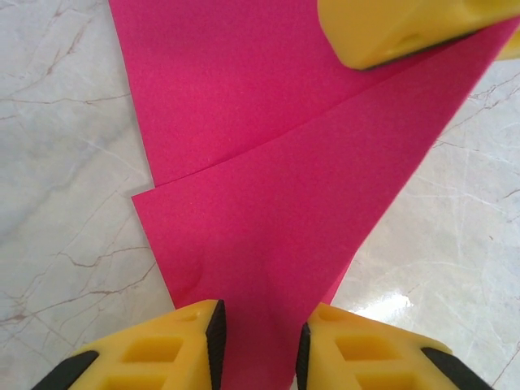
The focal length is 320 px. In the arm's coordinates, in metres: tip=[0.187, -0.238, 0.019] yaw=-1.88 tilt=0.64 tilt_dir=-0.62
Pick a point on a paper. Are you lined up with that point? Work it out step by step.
Paper: at (276, 187)
Spot straight below the gripper: (258, 316)
Error right in the image ~ 0.005 m
Error up in the image ~ 0.037 m
Image right, in the arm's axes = (cos(yaw), sin(yaw)) = (cos(-1.88), sin(-1.88)) = (-0.304, -0.953)
Image up, in the arm's axes = (-sin(yaw), cos(yaw)) = (0.953, -0.304)
Move = error right * image right + error up * image up = 0.005 * (-0.304, -0.953) + 0.037 * (0.953, -0.304) = (0.034, -0.016) m
Goal = tip + move = (0.187, -0.238) + (0.034, -0.016) = (0.221, -0.254) m
Distance to move = sqrt(0.034**2 + (-0.016)**2) = 0.038 m
Lined up (within 0.02 m)? 0.038 >= 0.02, so no
